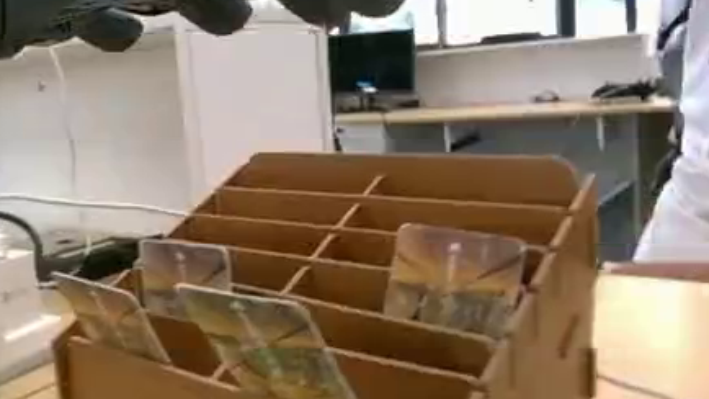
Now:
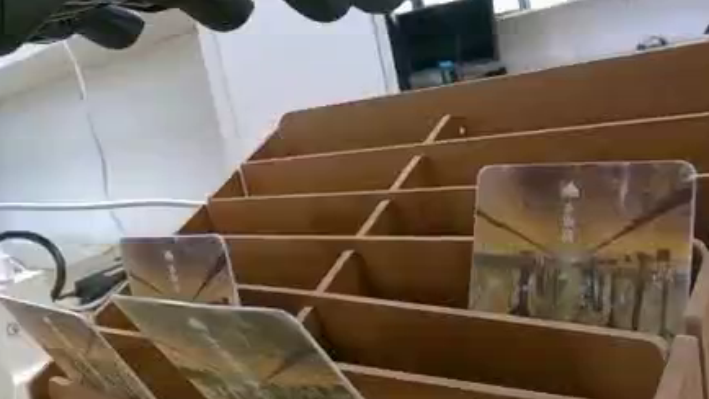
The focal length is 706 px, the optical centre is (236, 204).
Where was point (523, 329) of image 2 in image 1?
[416, 329]
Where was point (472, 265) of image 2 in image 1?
[389, 287]
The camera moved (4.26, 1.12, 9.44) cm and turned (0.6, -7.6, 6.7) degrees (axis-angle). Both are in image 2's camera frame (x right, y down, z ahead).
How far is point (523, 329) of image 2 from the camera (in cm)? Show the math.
Same point in image 1: (416, 329)
Lens distortion: small
Corrected for the turn = (416, 329) rotated by (-0.6, 7.6, -6.7) degrees = (535, 314)
Disparity in y = 314 - 329 = -15 px
Pixels from centre = 314 - 204 = 110 px
Depth = (focal length * move down - pixels from centre * move ahead) / disparity = (706 * 1.12 - 110 * 9.44) / (-15) = (790.72 - 1038.4) / (-15) = -247.68 / (-15) = 16.5 cm
